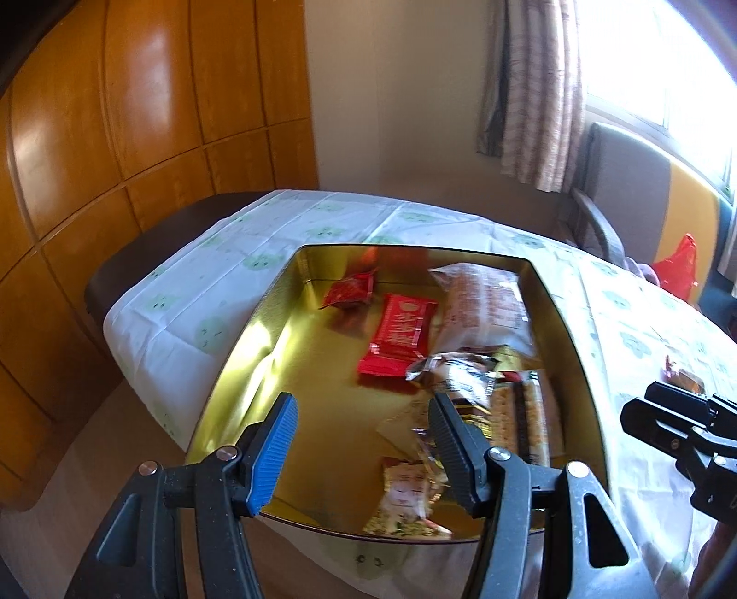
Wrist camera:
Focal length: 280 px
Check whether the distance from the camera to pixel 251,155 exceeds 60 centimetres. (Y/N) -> Y
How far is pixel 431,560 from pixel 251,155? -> 149.8 centimetres
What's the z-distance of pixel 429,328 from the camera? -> 27.5 centimetres
